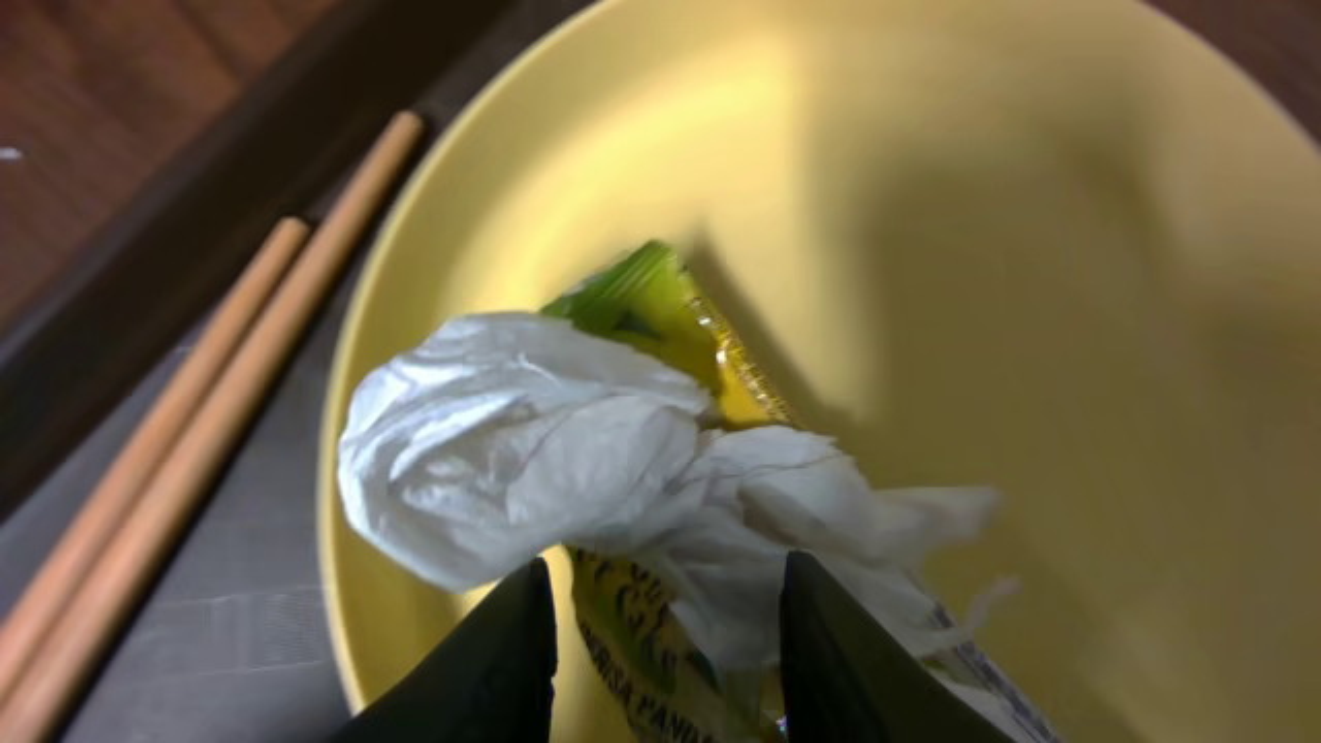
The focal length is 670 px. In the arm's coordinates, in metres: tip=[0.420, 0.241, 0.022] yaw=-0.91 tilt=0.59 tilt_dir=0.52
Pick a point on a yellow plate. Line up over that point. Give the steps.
Yellow plate: at (979, 188)
Where the gripper would land: (650, 608)
Error right in the image ≈ 0.068 m
Error up in the image ≈ 0.078 m
Image right, in the arm's axes = (cos(yaw), sin(yaw)) = (cos(-0.91), sin(-0.91)) = (0.614, -0.790)
Image up, in the arm's axes = (-sin(yaw), cos(yaw)) = (0.790, 0.614)
Move = error right × image right + error up × image up = 0.068 × (0.614, -0.790) + 0.078 × (0.790, 0.614) = (0.103, -0.006) m
Goal = tip + move = (0.420, 0.241) + (0.103, -0.006) = (0.523, 0.235) m
Distance to move = √(0.103² + (-0.006)²) = 0.103 m
Lined up to begin with (within 0.02 m)? 0.103 ≥ 0.02, so no
